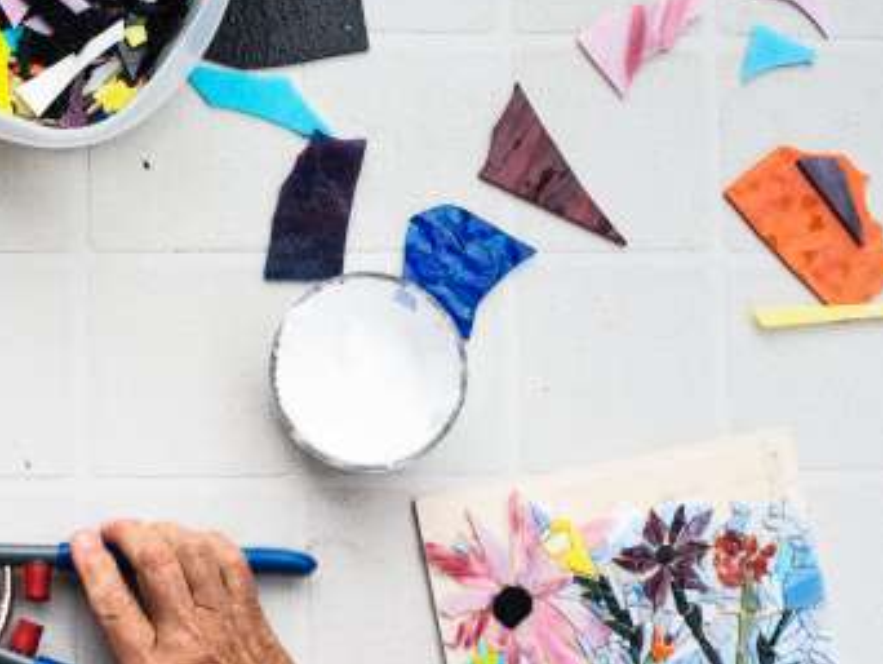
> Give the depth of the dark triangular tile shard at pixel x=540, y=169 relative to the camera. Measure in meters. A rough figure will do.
1.01 meters.
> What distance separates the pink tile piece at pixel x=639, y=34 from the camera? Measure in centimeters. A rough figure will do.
101 centimeters.
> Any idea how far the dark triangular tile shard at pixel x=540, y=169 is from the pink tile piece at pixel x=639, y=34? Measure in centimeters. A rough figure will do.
8 centimeters.
